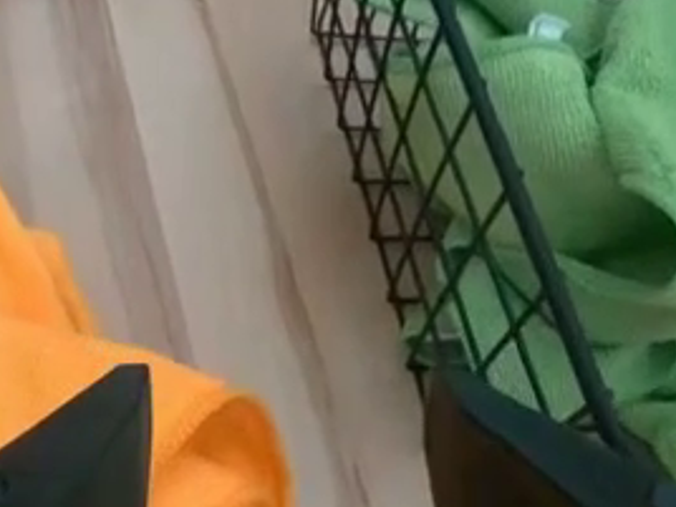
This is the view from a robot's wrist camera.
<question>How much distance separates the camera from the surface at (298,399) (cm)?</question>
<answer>Around 28.4 centimetres.</answer>
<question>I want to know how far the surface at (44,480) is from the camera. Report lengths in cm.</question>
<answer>Around 6.7 centimetres.</answer>
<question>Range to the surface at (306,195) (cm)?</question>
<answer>Around 33.3 centimetres.</answer>
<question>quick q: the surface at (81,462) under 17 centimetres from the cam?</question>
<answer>Yes.</answer>
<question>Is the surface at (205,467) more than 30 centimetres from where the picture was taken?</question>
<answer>No.</answer>
